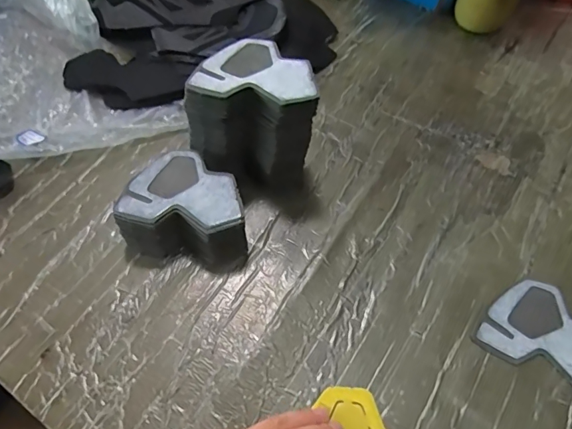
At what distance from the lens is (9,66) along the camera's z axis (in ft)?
1.903

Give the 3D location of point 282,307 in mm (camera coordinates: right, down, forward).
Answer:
(-4, 93, 442)

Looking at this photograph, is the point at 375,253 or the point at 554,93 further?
the point at 554,93

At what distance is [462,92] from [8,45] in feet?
2.052

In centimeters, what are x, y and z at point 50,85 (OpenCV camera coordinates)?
(-31.8, -17.4, 57.4)

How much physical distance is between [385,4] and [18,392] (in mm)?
698

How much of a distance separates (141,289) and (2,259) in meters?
0.156

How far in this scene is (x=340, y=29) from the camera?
2.162 feet

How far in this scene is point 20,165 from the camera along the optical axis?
0.507 m

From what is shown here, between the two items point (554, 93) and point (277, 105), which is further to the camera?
point (554, 93)

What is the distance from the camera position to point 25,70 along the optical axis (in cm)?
58.3

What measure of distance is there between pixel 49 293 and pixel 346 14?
0.562 meters

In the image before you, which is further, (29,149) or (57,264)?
(29,149)

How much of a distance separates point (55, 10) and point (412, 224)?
0.533 m

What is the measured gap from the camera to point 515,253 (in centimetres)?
48.3

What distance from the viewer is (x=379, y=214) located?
50.4 centimetres

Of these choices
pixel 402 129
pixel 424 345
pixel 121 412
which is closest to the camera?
pixel 121 412

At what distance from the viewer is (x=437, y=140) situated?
0.561m

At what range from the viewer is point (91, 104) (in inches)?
22.27

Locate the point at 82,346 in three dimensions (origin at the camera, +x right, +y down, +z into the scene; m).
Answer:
(-0.196, 0.128, 0.412)

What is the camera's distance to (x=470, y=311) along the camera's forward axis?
44.8cm

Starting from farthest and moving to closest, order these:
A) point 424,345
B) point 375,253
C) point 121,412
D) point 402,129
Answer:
point 402,129 → point 375,253 → point 424,345 → point 121,412

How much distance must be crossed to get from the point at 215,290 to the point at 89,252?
0.146m
